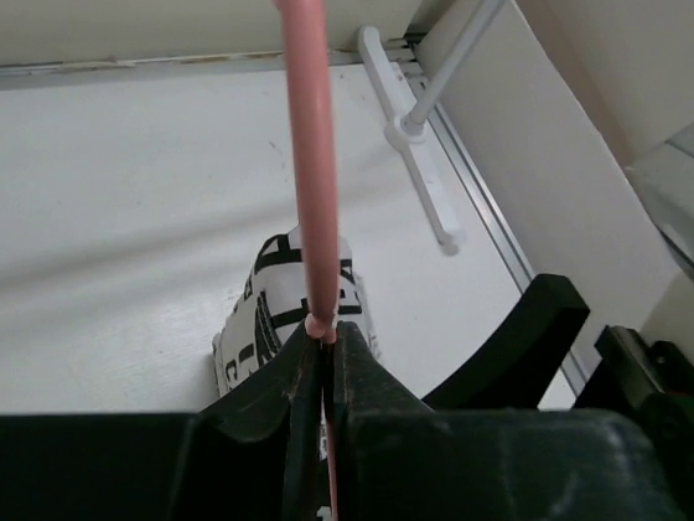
So how much further back is the spot at pixel (399, 46) than the spot at pixel (138, 326), then?
13.4 in
Of the spot at pixel (672, 344) and the spot at pixel (224, 124), which has the smaller depth?
the spot at pixel (672, 344)
How far away from the viewer does the spot at pixel (440, 24) sit?
31.8 in
Calculate the distance from the spot at pixel (672, 344) to the spot at pixel (138, 326).
17.9 in
I'd like the distance from the camera to the spot at pixel (78, 262).
18.8 in
Looking at this photo, what's the depth of the spot at pixel (21, 369)?
16.7 in
Now find how far the spot at pixel (399, 46) is from the spot at pixel (224, 124).
14.4 in
